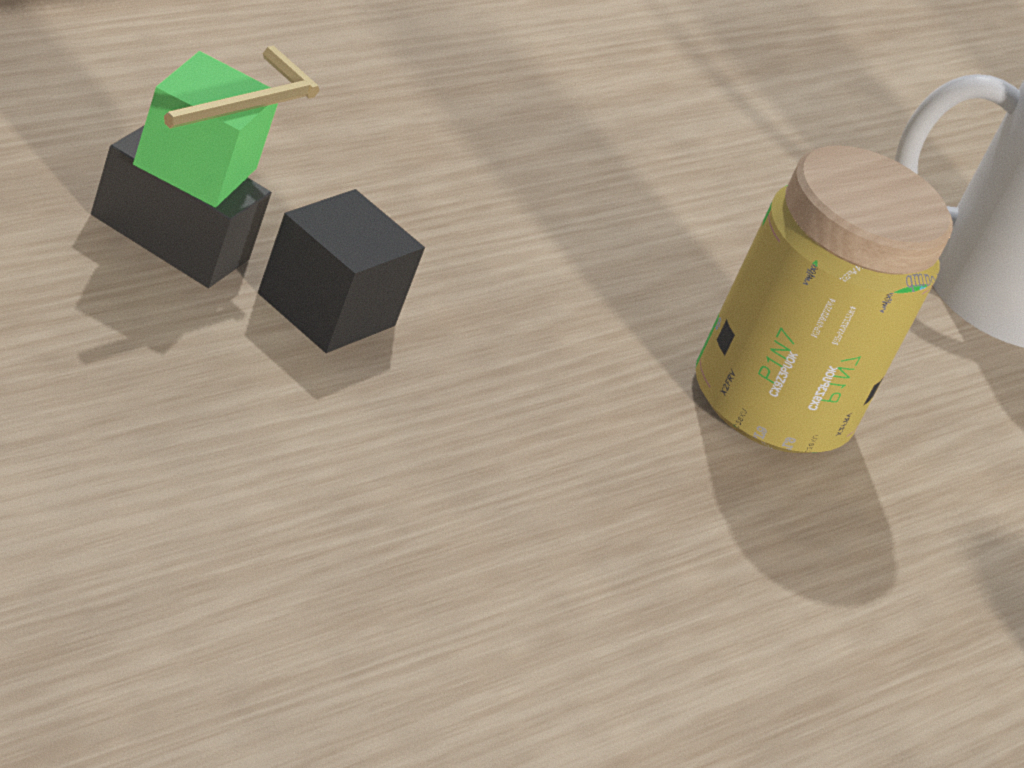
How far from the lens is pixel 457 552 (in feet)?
2.968

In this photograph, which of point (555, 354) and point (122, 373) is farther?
point (555, 354)

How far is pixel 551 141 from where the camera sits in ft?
3.717

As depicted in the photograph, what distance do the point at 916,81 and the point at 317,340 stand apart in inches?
17.24

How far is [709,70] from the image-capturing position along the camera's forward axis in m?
1.228

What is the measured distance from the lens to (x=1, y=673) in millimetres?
793

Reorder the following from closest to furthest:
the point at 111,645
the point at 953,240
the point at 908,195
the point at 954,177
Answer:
the point at 111,645 < the point at 908,195 < the point at 953,240 < the point at 954,177

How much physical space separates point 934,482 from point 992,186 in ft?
0.488

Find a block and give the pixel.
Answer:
(178, 216)

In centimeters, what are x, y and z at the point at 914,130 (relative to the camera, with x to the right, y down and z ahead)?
(16.9, -10.7, 111.2)

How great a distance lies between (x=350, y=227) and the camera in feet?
3.168

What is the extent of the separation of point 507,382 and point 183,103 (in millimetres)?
160

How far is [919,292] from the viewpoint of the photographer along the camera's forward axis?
38.21 inches

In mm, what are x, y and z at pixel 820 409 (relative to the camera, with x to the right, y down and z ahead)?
(116, 10, 993)

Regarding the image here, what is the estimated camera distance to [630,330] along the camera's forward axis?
1.042 m

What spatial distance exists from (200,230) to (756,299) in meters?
0.207

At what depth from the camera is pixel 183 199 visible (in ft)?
3.151

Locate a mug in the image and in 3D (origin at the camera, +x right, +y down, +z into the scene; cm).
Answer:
[983, 211], at (19.9, -7.3, 111.3)

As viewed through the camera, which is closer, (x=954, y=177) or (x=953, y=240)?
(x=953, y=240)
